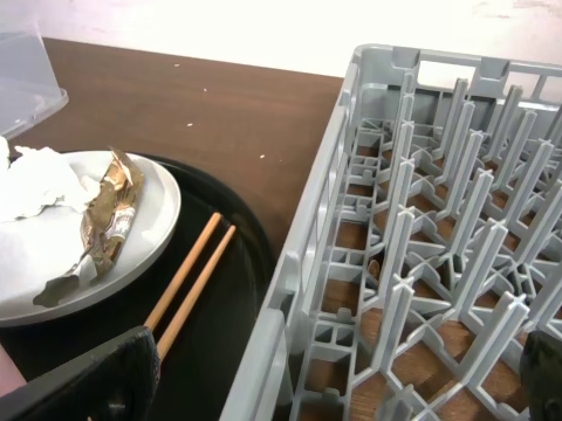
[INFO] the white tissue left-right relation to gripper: left
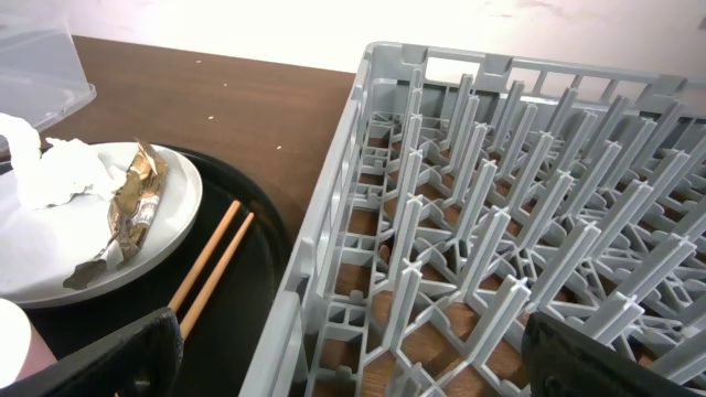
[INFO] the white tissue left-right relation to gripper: left
